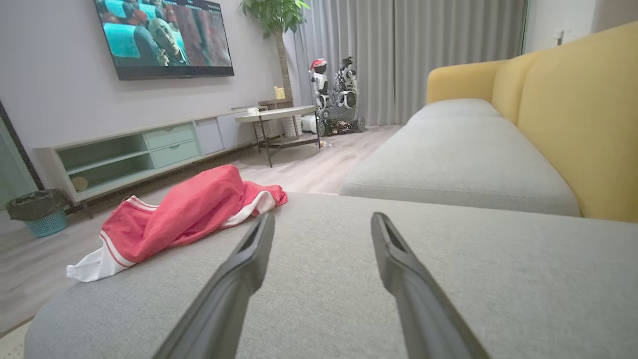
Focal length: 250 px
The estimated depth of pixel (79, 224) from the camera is 62 in.
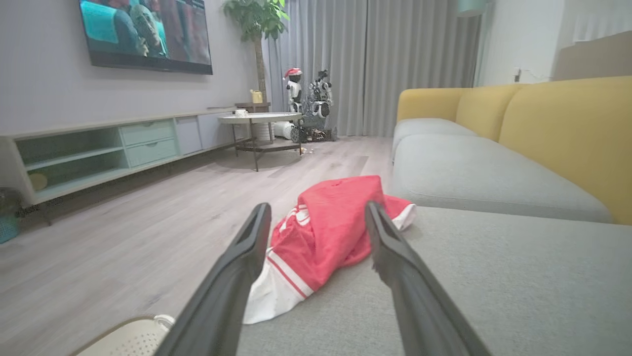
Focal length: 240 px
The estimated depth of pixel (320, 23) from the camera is 140 in.
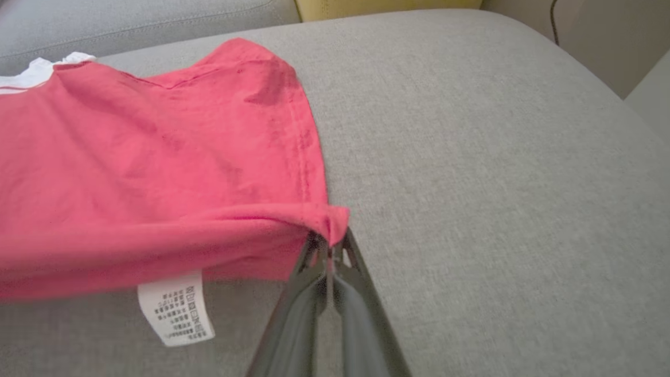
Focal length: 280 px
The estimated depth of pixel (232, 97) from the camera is 10 in.
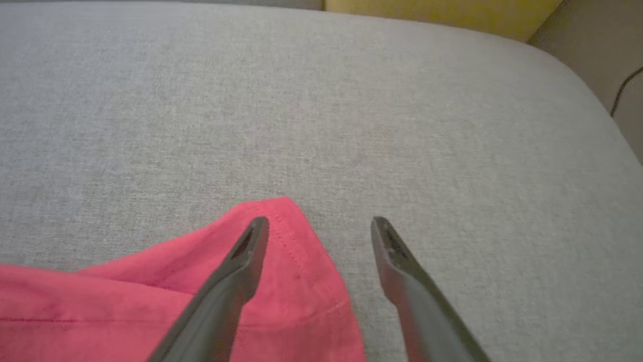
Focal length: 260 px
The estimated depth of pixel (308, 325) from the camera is 4 in.
